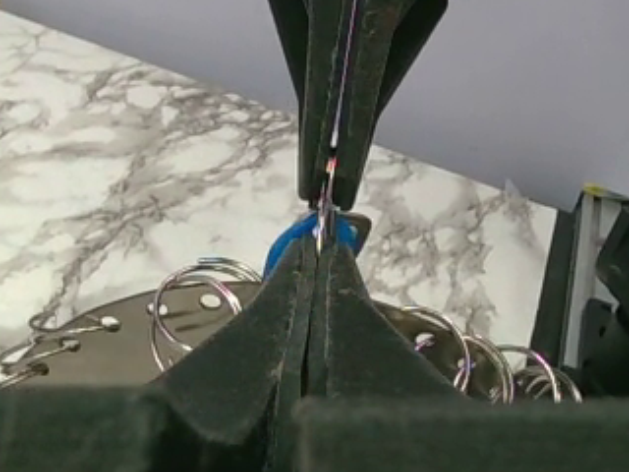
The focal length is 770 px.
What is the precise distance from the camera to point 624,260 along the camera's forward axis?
1.608ft

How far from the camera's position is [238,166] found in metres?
0.720

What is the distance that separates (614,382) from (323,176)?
0.434 metres

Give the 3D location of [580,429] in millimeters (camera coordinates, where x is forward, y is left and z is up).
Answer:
(33, -11, -8)

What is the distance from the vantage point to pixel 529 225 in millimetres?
736

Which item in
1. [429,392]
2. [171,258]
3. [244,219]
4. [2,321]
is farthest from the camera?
[244,219]

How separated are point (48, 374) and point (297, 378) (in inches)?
14.18

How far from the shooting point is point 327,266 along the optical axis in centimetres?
13.1

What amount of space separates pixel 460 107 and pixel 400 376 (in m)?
0.752

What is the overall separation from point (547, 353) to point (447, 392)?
0.534 metres

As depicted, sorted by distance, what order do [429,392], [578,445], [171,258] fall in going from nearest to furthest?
[578,445] → [429,392] → [171,258]

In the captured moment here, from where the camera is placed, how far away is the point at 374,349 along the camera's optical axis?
0.309 ft

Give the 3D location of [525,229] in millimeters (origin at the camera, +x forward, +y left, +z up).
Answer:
(727, -202, 7)

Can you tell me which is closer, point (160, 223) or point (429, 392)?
point (429, 392)

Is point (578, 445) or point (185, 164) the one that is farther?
point (185, 164)

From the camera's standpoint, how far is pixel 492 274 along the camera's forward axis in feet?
2.153

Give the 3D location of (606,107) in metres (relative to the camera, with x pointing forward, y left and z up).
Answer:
(0.754, -0.295, 0.130)

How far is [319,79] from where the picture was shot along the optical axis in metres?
0.160

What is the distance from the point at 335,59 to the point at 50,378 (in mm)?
311

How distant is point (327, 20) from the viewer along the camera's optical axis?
0.157 metres

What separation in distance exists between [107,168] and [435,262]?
0.964ft

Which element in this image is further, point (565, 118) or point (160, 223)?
point (565, 118)

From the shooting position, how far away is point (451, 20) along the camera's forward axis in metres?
0.766
